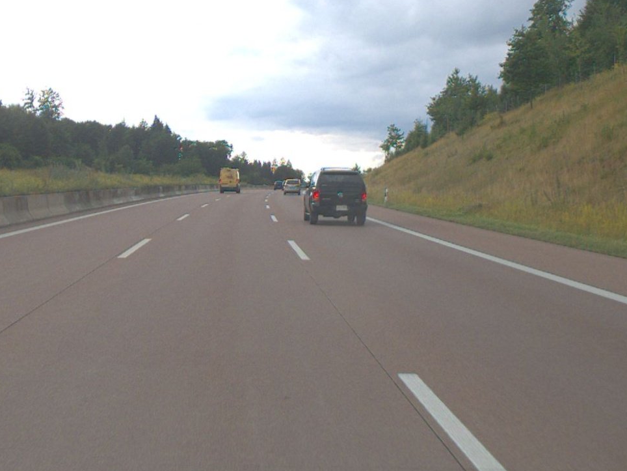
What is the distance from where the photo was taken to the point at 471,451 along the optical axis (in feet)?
20.0

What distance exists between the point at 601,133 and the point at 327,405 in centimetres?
4875

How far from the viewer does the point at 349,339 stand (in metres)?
10.1

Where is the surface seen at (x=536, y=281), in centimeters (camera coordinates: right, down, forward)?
(341, 65, 1642)

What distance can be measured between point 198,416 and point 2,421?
1.24 metres

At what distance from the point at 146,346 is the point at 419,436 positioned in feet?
12.0

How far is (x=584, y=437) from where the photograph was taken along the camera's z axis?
21.1ft

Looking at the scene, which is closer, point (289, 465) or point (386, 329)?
point (289, 465)

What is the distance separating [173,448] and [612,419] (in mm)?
2961

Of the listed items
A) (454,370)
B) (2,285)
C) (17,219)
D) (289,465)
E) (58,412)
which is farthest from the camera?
(17,219)

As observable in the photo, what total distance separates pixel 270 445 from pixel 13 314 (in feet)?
19.9

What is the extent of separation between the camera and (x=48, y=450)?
19.1 feet

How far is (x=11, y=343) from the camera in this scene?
371 inches

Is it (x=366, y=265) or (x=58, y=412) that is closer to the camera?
(x=58, y=412)

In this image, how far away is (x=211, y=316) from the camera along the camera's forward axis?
37.4 ft

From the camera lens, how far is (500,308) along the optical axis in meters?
12.8

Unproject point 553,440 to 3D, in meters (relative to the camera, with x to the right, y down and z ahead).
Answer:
(1.41, 1.15, 6.38)

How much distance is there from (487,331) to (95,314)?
163 inches

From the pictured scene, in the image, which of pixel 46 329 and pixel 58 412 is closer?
pixel 58 412

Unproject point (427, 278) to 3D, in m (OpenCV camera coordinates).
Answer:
(1.75, 0.62, 16.47)

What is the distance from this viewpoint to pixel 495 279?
1646cm

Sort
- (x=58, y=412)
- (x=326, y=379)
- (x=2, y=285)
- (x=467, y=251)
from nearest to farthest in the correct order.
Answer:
(x=58, y=412), (x=326, y=379), (x=2, y=285), (x=467, y=251)

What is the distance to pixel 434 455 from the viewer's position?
5.99m
